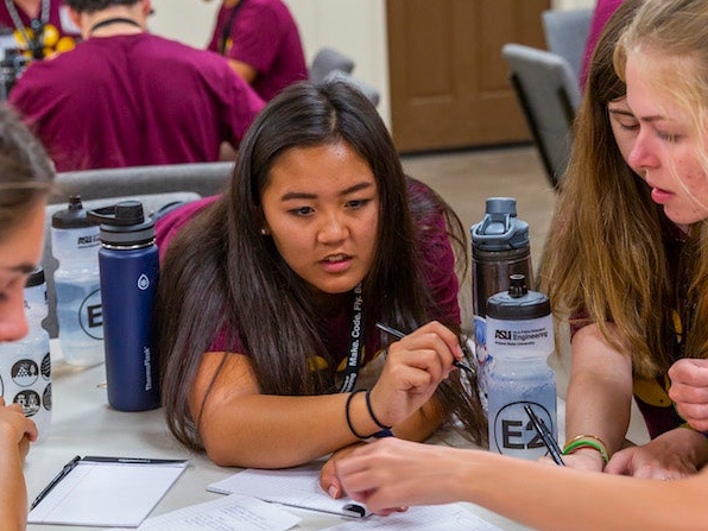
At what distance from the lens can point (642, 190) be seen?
6.65 ft

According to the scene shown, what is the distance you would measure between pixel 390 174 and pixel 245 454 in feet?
1.62

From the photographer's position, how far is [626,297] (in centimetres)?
201

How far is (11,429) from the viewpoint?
1.83m

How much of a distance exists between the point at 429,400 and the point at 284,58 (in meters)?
3.32

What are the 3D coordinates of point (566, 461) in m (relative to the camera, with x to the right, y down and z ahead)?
(0.28, 0.26, 1.81)

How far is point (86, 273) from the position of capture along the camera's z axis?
2.33 m

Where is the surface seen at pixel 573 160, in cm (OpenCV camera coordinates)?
(34, -16, 208)

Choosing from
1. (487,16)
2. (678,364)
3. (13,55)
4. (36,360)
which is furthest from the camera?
(487,16)

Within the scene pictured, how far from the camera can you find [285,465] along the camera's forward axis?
1874 mm

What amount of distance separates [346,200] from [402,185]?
0.37ft

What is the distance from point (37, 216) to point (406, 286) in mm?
1070

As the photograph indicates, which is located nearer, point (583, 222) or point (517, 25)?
point (583, 222)

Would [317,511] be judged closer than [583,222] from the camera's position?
Yes

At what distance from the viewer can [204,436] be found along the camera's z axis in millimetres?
1926

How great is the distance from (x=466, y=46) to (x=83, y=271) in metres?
5.11

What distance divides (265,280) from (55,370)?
1.76ft

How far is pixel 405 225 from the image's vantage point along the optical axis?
6.86 ft

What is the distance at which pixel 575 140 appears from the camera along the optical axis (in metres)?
2.06

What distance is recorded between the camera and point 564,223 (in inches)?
83.1

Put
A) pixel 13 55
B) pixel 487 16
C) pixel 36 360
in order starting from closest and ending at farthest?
pixel 36 360 < pixel 13 55 < pixel 487 16

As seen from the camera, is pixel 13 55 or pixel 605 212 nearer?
pixel 605 212

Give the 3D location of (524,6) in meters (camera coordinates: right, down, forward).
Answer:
(0.91, -1.39, 7.19)
